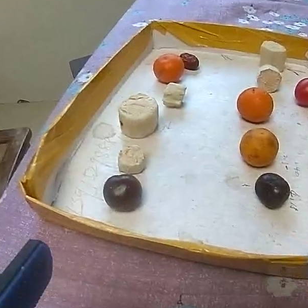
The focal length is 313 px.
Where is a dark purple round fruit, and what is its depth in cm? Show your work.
Location: (122, 191)
Endpoints: (103, 193), (142, 193)
Apparent size = 142 - 103 = 39 px
True size: about 2.8 cm
Depth = focal length * true size / apparent size = 313 * 2.8 / 39 = 22.5 cm
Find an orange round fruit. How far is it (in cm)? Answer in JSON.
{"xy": [168, 67], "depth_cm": 33.4}
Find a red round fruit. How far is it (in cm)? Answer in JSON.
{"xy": [307, 91], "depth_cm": 30.4}
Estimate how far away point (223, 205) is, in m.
0.225
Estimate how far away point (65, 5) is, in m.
1.325
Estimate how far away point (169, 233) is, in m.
0.207
